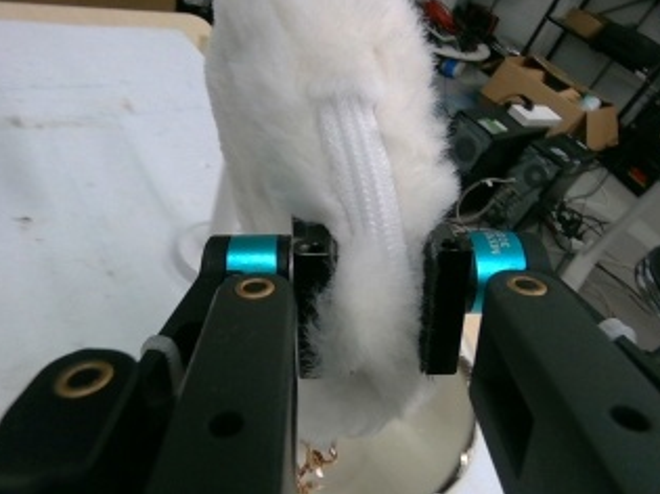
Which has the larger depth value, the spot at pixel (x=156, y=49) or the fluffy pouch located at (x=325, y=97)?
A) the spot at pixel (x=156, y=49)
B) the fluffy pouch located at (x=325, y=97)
A
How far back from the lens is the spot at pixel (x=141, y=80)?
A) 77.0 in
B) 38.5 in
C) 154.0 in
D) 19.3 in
D
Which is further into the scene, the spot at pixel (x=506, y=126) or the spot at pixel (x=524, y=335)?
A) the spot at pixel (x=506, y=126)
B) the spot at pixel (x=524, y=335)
A
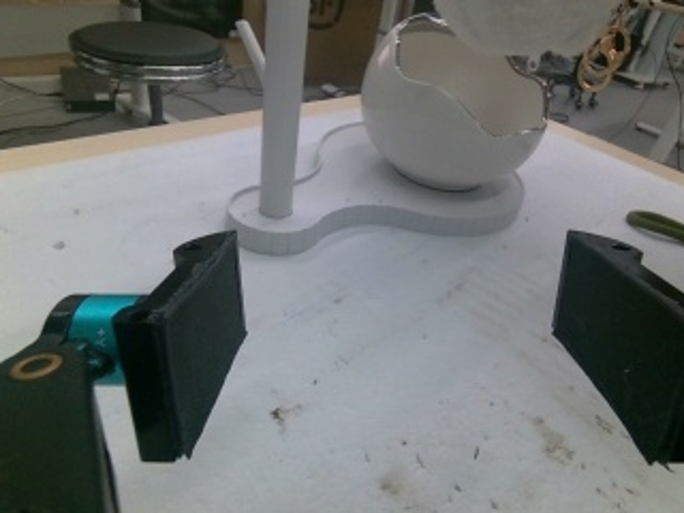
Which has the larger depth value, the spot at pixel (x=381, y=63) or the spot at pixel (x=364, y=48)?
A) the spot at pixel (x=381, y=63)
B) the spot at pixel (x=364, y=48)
B
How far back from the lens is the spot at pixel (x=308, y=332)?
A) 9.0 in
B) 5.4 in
A
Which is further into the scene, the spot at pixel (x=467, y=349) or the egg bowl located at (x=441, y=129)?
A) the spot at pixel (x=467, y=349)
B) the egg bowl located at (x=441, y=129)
B
